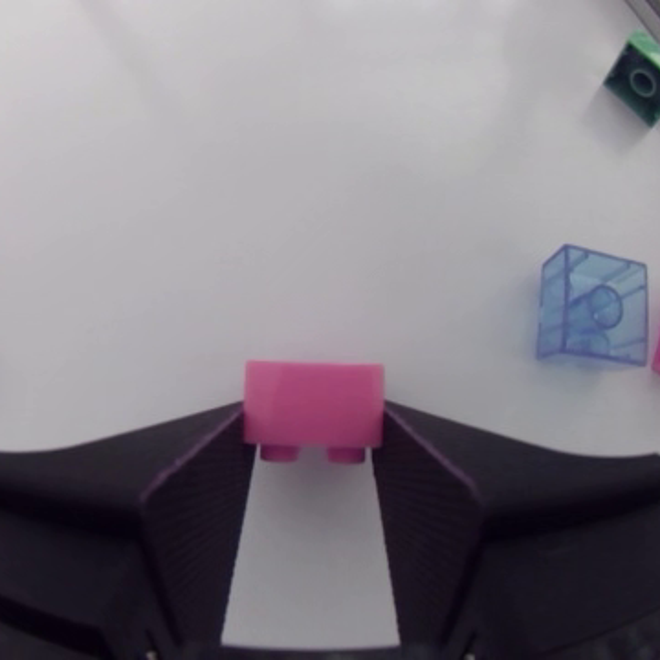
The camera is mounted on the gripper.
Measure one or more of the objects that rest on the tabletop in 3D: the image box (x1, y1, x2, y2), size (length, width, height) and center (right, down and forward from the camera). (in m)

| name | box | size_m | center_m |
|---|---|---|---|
| transparent blue toy brick | [537, 246, 647, 367] | [0.035, 0.031, 0.023] | [0.079, -0.004, 0.110] |

